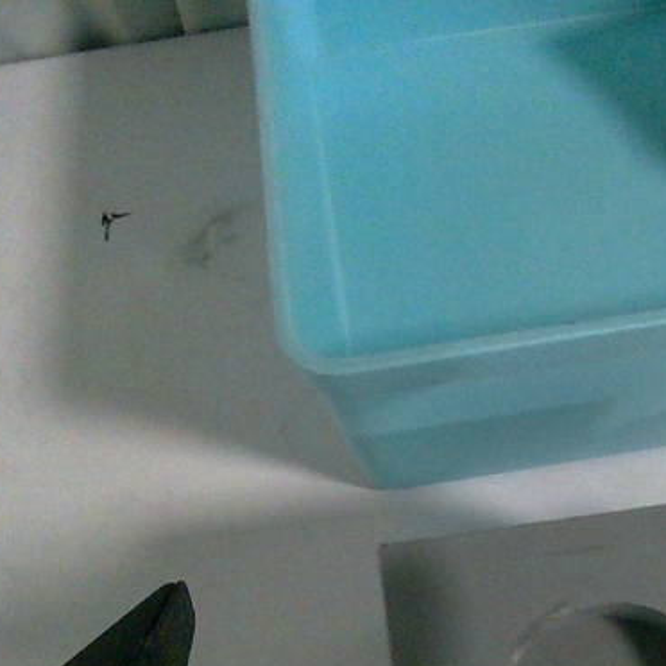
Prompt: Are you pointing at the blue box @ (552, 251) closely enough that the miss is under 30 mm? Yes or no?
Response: no

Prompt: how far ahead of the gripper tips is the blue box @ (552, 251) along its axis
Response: 21.0 cm

